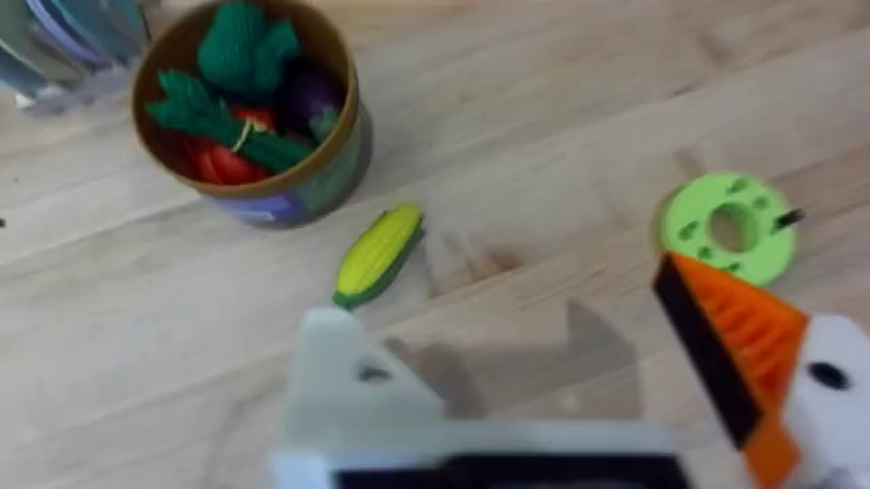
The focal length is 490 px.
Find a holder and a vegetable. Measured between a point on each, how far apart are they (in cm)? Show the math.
Holder: at (84, 41), depth: about 37.4 cm
Vegetable: at (381, 251), depth: about 34.7 cm
Difference in the image plane: about 27.7 cm
Depth difference = 37.4 - 34.7 = 2.7 cm
Total distance = sqrt(difference in the image plane^2 + depth difference^2) = sqrt(27.7^2 + 2.7^2) = 27.8 cm
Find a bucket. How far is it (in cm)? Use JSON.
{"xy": [258, 110], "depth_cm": 34.6}
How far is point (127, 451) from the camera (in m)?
0.35
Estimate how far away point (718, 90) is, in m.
0.40
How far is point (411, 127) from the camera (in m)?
0.40
